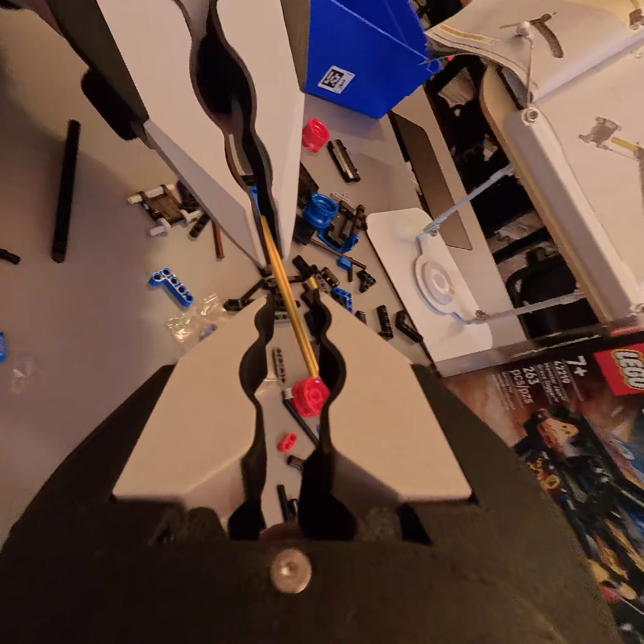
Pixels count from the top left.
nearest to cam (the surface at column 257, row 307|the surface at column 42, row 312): The surface at column 257, row 307
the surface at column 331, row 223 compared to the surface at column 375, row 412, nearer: The surface at column 375, row 412
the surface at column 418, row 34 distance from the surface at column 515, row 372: 0.497 metres
